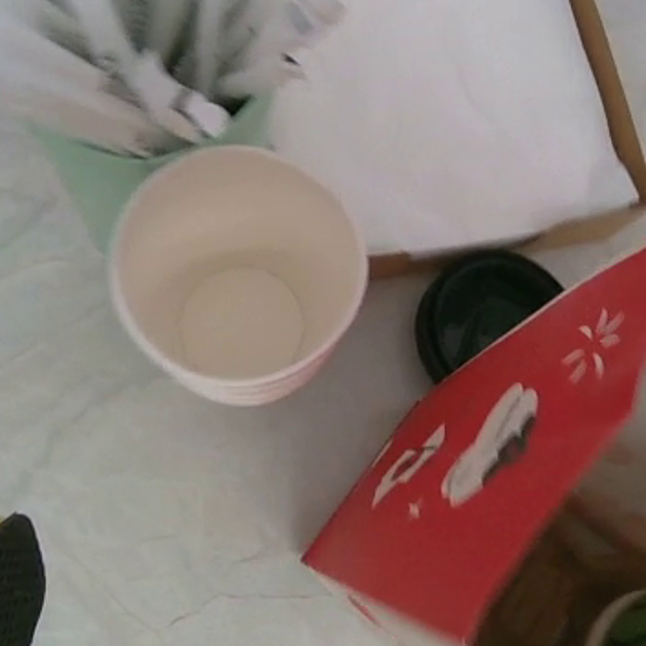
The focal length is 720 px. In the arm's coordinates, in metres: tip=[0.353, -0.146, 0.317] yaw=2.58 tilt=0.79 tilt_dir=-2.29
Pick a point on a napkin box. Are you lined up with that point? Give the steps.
Napkin box: pixel (460, 64)
Where the gripper would land if lowered vertically: (269, 532)
Offset right in the image ≈ 0.101 m
Offset up in the image ≈ 0.260 m
Image right, in the arm's axes = (cos(yaw), sin(yaw)) = (cos(2.58), sin(2.58)) = (-0.846, 0.533)
Image up, in the arm's axes = (-sin(yaw), cos(yaw)) = (-0.533, -0.846)
Move = offset right × image right + offset up × image up = 0.101 × (-0.846, 0.533) + 0.260 × (-0.533, -0.846) = (-0.224, -0.166) m
New position = tip + move = (0.353, -0.146) + (-0.224, -0.166) = (0.129, -0.312) m
Distance to move = √((-0.224)² + (-0.166)²) = 0.279 m
Lined up (within 0.02 m)? 0.279 ≥ 0.02, so no
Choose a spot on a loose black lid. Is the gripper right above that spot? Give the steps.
Loose black lid: pixel (485, 312)
Where the gripper would land if lowered vertically: (269, 532)
Offset right in the image ≈ 0.115 m
Offset up in the image ≈ 0.116 m
Image right, in the arm's axes = (cos(yaw), sin(yaw)) = (cos(2.58), sin(2.58)) = (-0.846, 0.533)
Image up, in the arm's axes = (-sin(yaw), cos(yaw)) = (-0.533, -0.846)
Move = offset right × image right + offset up × image up = 0.115 × (-0.846, 0.533) + 0.116 × (-0.533, -0.846) = (-0.159, -0.037) m
New position = tip + move = (0.353, -0.146) + (-0.159, -0.037) = (0.194, -0.183) m
Distance to move = √((-0.159)² + (-0.037)²) = 0.163 m
Lined up (within 0.02 m)? 0.163 ≥ 0.02, so no
